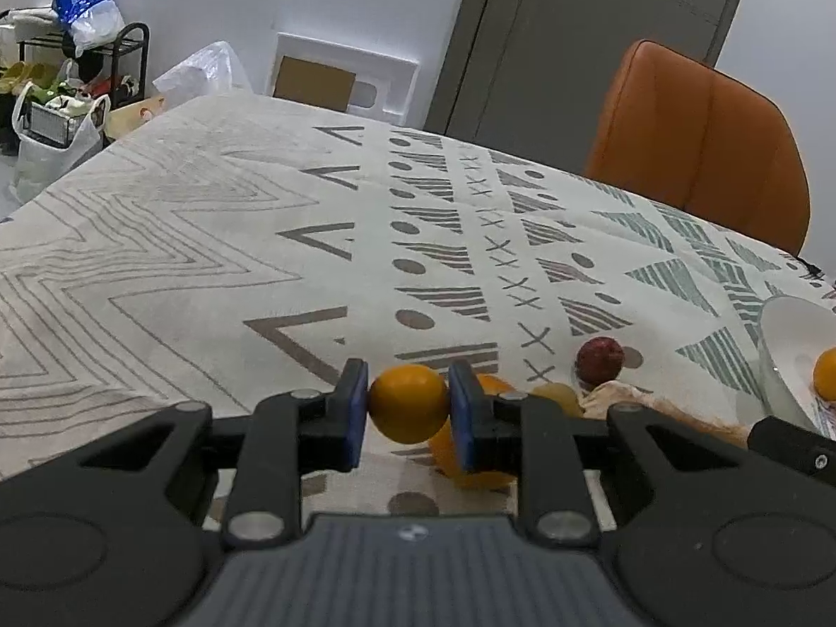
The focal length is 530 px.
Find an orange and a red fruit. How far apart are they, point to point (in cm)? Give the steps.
Orange: at (410, 405), depth ≈ 12.6 cm
Red fruit: at (602, 357), depth ≈ 24.6 cm
Difference across the image ≈ 9.7 cm
Depth difference = 24.6 - 12.6 = 12.0 cm
Total distance = √(difference across the image² + depth difference²) = √(9.7² + 12.0²) = 15.4 cm
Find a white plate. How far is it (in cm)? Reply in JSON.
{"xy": [798, 329], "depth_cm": 31.2}
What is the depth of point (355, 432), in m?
0.103
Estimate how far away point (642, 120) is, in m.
0.678
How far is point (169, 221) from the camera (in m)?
0.269
